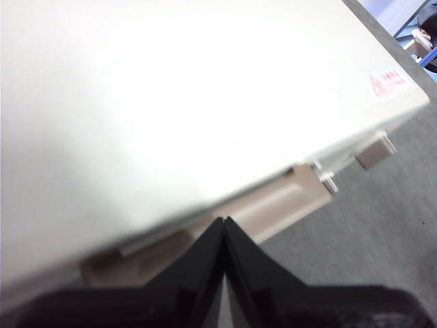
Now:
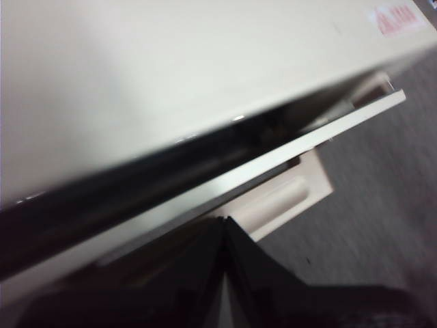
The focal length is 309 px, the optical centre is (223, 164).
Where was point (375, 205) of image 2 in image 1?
[382, 254]
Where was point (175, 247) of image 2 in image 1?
hidden
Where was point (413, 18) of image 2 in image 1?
[403, 82]
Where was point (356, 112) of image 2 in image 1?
moved
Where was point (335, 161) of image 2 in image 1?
[340, 211]
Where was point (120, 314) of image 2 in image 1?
on the gripper
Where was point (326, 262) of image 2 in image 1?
hidden
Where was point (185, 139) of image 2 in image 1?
moved
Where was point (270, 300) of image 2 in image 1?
on the gripper
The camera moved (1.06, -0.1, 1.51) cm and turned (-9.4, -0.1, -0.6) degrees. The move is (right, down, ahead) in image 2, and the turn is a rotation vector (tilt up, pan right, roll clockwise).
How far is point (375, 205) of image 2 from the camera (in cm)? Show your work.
In image 1: (382, 254)
Lens distortion: small
With the camera's turn undone = (382, 254) rotated by (9.4, 0.1, 0.6) degrees = (377, 203)
Disparity in x = 377 - 375 = 2 px, too small to triangulate
Depth by eye ≈ 40.0 cm
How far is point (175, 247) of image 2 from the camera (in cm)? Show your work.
In image 1: hidden, so can't triangulate
Depth by eye ≈ 17.4 cm
